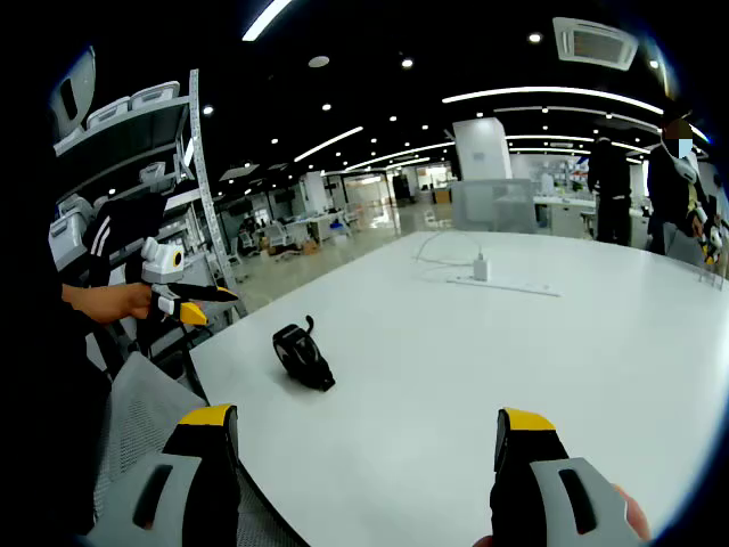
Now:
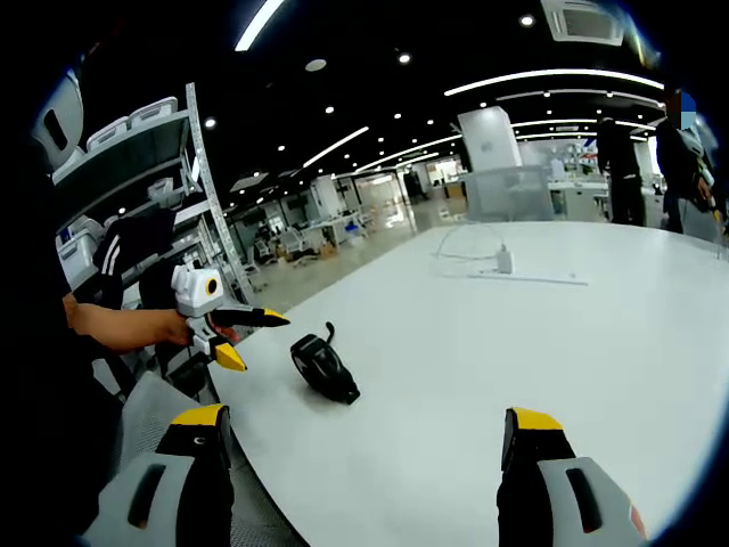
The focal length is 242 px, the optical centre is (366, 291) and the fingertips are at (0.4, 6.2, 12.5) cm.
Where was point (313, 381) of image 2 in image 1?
[292, 368]
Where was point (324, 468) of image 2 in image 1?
[300, 450]
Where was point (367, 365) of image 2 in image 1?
[345, 358]
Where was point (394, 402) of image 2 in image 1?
[368, 393]
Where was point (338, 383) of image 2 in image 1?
[315, 371]
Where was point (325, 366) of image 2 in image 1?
[304, 354]
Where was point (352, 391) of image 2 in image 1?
[328, 379]
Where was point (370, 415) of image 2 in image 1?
[349, 406]
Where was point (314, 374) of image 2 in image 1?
[294, 361]
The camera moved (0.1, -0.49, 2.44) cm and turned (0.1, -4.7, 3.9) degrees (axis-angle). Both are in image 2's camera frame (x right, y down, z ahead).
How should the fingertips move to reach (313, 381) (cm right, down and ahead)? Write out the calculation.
Same point in image 1: (292, 368)
Lens distortion: small
With the camera's turn undone = (292, 368) rotated by (-0.1, 4.7, -3.9) degrees = (318, 371)
Parallax in y = 371 − 381 = -10 px
Pixels from centre = 371 − 291 = 80 px
Depth = (focal length × move down − pixels from centre × move ahead) / parallax = (242 × (-0.49) − 80 × 2.44) / (-10) = (-118.58 − 195.2) / (-10) = -313.78 / (-10) = 31.4 cm
Right of the camera ≈ -7.4 cm
Down from the camera ≈ 12.5 cm
From the fingertips = (right, down, depth) − fingertips = (-7.4, 12.5, 31.4) − (0.4, 6.2, 12.5) = (-7.8, 6.3, 18.9) cm
Is that point where the fingertips would close? no
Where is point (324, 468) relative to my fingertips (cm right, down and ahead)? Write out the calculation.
Same point in image 1: (300, 450)
Lens distortion: too large to triangulate
Estimated depth ≈ 21.3 cm
Right of the camera ≈ -4.8 cm
Down from the camera ≈ 19.7 cm
From the fingertips = (right, down, depth) − fingertips = (-4.8, 19.7, 21.3) − (0.4, 6.2, 12.5) = (-5.2, 13.5, 8.8) cm
Is that point where the fingertips would close? no
